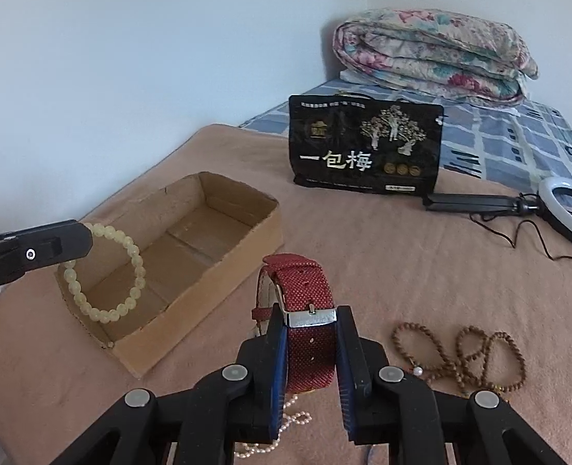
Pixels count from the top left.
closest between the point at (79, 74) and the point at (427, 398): the point at (427, 398)
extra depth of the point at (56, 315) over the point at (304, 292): 0.22 m
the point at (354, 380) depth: 0.08 m
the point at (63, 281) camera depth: 0.31 m
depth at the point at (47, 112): 0.39 m
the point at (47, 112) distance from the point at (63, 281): 0.29 m
